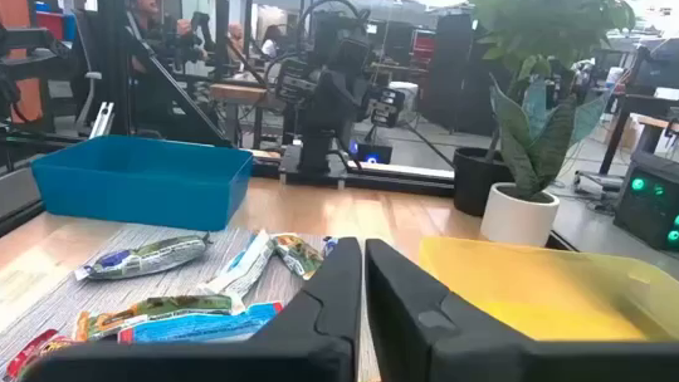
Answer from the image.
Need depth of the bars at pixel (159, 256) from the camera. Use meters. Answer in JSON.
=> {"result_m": 0.414}
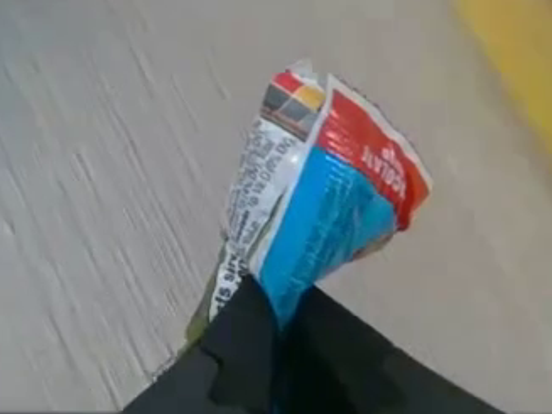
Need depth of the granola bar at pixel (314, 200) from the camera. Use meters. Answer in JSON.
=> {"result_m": 0.090}
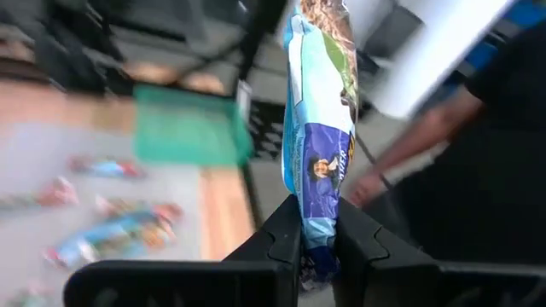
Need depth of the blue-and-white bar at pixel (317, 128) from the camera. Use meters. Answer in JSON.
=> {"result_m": 0.086}
